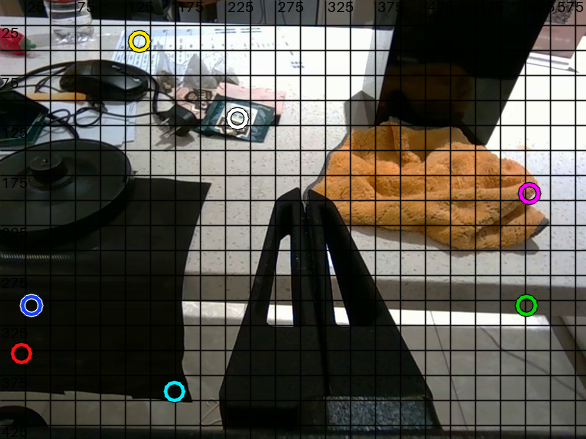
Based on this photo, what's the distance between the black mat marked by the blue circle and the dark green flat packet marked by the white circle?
0.283 meters

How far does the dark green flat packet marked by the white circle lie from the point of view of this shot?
0.467 meters

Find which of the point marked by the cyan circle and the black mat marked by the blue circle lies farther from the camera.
the point marked by the cyan circle

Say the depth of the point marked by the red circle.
0.328 meters

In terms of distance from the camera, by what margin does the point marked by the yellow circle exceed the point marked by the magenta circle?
0.326 meters

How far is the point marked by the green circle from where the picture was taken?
0.332 meters

